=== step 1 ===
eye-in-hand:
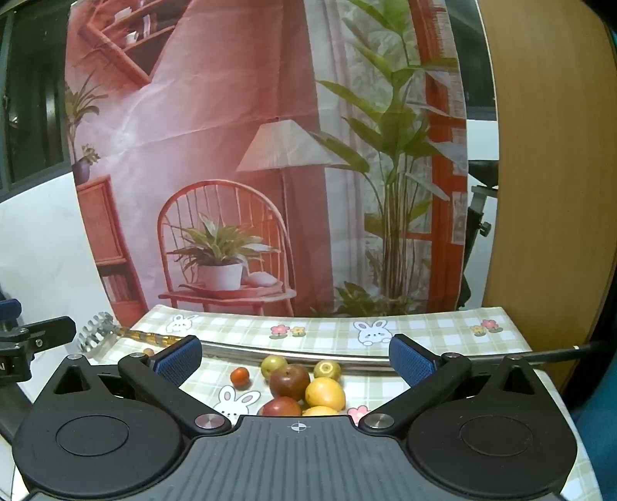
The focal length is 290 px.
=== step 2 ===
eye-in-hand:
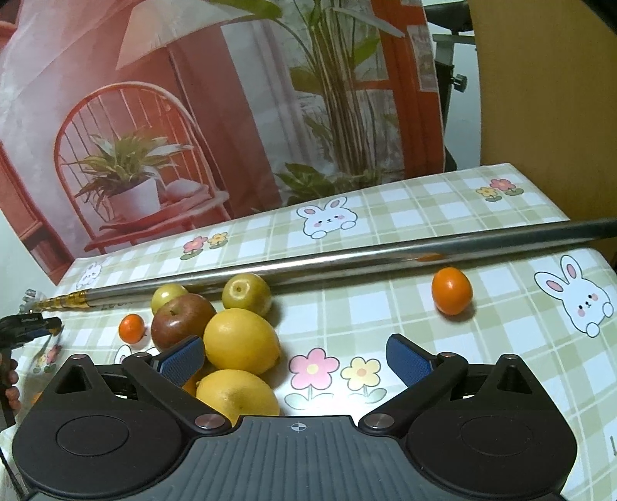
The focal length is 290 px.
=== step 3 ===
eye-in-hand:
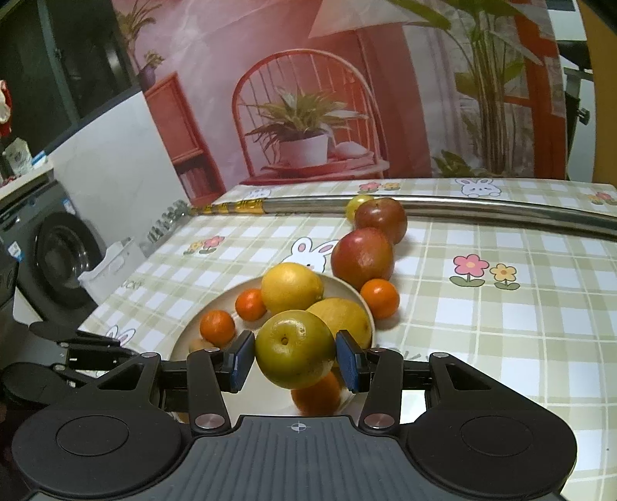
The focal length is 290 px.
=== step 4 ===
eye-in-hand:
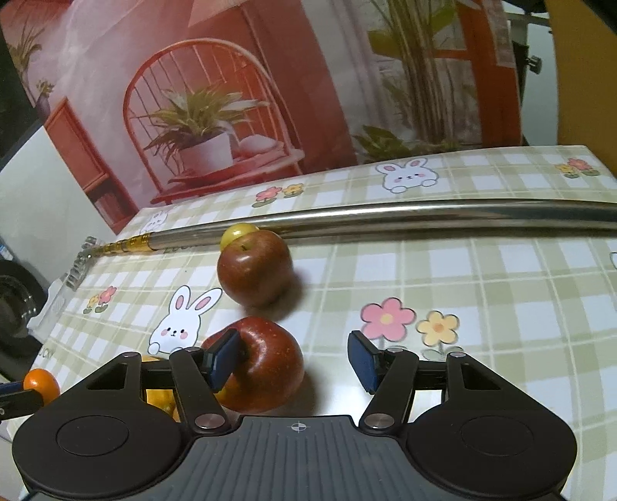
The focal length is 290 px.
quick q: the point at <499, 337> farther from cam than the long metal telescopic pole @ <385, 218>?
no
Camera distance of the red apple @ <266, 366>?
5.4 inches
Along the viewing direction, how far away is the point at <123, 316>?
13.1 inches
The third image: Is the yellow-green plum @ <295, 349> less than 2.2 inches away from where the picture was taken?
no
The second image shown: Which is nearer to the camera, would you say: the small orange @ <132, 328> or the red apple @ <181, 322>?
the red apple
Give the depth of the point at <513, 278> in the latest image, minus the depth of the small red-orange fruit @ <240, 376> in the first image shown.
-11.3 inches
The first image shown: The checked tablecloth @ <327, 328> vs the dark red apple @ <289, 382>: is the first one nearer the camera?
no
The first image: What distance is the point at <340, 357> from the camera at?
18.9 inches
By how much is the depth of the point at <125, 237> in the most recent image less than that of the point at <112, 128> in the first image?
5.6 inches
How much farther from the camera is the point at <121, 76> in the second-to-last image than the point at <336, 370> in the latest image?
60.8 inches
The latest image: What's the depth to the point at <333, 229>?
11.1 inches
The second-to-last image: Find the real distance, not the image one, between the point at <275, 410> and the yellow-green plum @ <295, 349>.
4.4 inches
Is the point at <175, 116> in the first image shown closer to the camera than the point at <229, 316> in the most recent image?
no
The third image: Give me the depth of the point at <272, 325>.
5.6 inches
